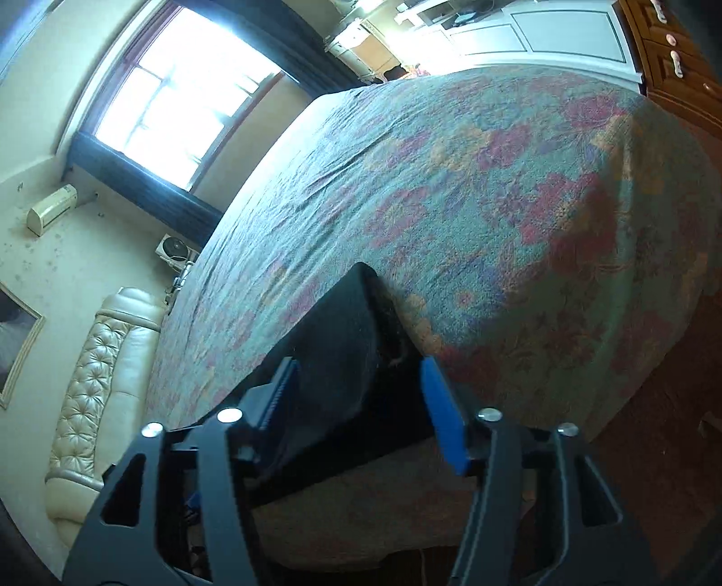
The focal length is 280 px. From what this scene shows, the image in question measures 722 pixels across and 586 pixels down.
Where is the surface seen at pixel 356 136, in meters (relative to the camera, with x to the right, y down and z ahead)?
(-0.009, -0.300, 0.472)

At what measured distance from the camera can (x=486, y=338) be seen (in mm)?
157

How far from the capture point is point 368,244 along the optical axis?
28.5 centimetres

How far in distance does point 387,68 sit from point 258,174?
192.9cm

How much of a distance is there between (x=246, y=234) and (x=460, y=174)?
0.675 meters

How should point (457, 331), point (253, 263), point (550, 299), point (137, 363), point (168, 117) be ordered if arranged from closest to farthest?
point (550, 299)
point (457, 331)
point (253, 263)
point (137, 363)
point (168, 117)

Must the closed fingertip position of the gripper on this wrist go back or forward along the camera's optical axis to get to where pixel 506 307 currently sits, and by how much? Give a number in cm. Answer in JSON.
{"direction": "forward", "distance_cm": 2.6}

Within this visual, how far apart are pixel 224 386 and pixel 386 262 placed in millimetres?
356

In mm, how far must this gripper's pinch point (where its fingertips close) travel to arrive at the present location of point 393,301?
101

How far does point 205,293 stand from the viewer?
88.0 cm

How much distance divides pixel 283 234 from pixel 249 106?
3.104 meters

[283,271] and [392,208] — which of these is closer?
[392,208]

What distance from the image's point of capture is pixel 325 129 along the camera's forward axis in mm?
691

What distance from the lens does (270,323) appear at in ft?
1.212

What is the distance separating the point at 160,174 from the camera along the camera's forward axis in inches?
102.47

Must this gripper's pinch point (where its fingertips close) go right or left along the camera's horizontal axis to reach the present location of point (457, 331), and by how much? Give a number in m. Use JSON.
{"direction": "right", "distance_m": 0.062}

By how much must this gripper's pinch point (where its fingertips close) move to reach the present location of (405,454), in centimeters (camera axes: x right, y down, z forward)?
(2.9, 7.4, 3.4)

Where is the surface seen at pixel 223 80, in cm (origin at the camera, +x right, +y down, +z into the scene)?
(-162.6, -251.9, 224.3)

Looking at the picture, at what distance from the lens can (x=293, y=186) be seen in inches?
24.12

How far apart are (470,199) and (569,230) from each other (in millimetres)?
93

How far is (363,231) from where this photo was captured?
30.2 cm

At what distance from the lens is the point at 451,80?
1.091 ft

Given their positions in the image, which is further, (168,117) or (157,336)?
(168,117)

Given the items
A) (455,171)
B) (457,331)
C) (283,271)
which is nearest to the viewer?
(457,331)

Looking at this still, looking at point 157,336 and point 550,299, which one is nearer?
point 550,299

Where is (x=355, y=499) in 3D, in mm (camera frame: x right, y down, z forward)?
(-4, 163, 172)

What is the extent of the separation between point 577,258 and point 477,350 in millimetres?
89
